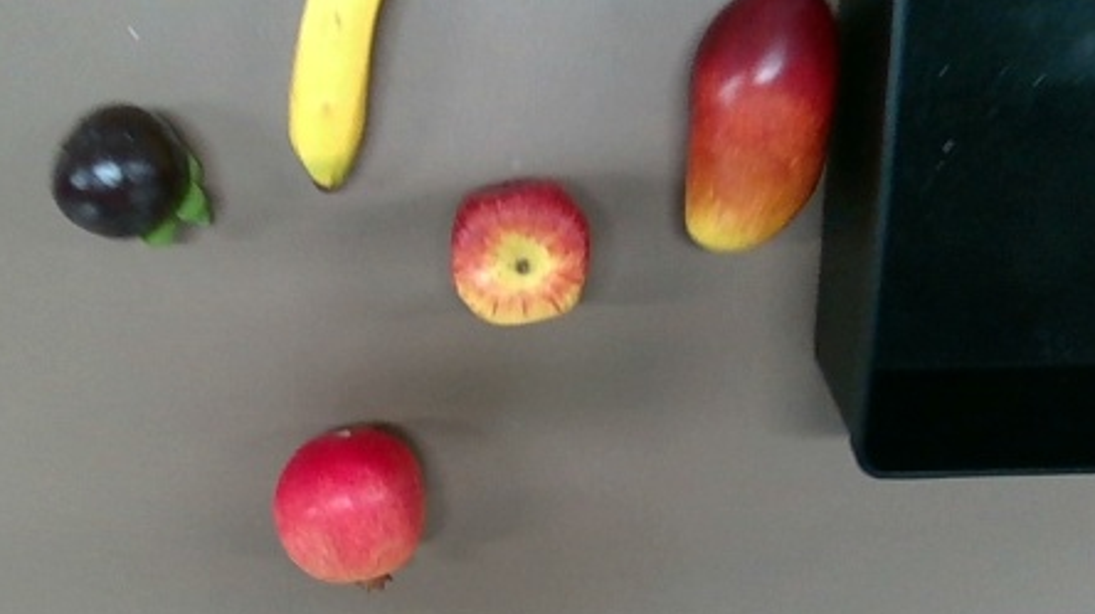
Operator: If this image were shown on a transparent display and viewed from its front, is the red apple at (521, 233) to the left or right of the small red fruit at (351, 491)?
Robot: Right
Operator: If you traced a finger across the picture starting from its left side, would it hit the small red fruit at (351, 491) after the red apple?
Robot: No
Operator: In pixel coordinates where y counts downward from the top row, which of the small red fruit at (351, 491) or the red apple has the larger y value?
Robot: The small red fruit
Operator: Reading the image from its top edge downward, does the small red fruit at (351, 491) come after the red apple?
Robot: Yes
